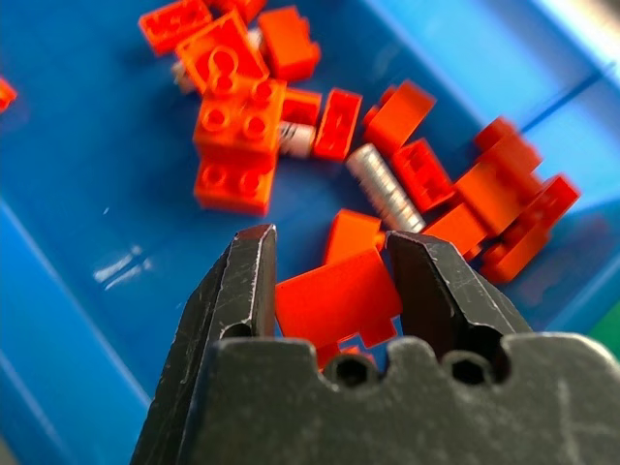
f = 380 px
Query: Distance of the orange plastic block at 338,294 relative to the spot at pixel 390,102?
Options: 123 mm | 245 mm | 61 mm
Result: 123 mm
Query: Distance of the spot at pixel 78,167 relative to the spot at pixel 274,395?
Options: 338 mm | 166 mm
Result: 166 mm
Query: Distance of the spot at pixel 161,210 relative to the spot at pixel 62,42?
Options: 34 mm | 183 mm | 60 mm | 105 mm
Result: 105 mm
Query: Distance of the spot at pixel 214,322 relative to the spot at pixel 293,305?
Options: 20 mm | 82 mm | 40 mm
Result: 40 mm
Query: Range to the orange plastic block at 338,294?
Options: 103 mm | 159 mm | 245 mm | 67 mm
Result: 103 mm
